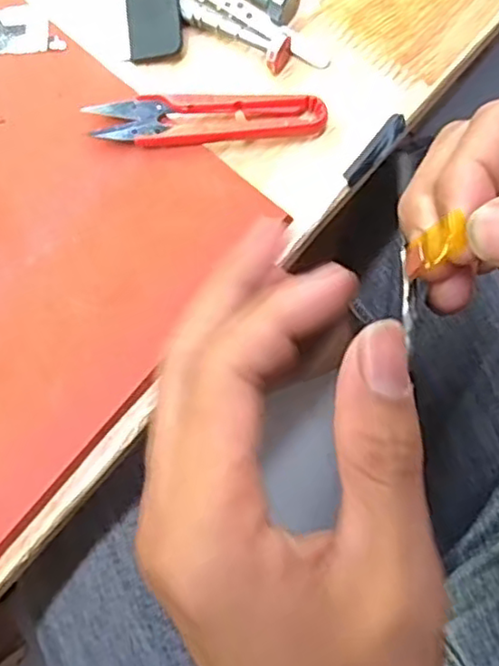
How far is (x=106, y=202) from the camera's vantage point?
0.282 m

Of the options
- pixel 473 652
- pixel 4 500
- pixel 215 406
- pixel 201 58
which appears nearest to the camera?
pixel 215 406

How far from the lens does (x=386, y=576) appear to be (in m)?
0.160

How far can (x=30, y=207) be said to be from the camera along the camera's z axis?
0.926ft

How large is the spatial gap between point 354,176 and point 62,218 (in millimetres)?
128

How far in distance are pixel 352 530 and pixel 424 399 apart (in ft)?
1.057

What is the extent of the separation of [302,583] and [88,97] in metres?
0.223

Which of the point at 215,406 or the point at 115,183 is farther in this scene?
the point at 115,183

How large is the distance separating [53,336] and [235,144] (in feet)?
0.368

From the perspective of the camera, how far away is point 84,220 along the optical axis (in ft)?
0.921

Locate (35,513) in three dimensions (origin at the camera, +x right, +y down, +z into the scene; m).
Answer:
(-0.081, 0.066, 0.270)

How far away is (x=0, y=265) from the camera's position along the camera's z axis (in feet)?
0.919

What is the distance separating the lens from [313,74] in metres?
0.291

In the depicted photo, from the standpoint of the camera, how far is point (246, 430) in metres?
0.168

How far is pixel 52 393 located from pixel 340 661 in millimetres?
156

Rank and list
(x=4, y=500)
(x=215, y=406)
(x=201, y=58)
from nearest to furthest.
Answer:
(x=215, y=406) → (x=4, y=500) → (x=201, y=58)

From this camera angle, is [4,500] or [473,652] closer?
[4,500]

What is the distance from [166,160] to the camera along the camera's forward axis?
282 millimetres

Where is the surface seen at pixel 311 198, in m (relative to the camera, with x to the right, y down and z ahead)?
(0.027, -0.059, 0.285)

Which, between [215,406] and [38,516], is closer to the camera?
[215,406]

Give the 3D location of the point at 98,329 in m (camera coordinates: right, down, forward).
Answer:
(-0.061, -0.003, 0.274)

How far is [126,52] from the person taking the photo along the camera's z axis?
0.293 metres

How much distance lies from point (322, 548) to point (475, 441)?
0.304 metres
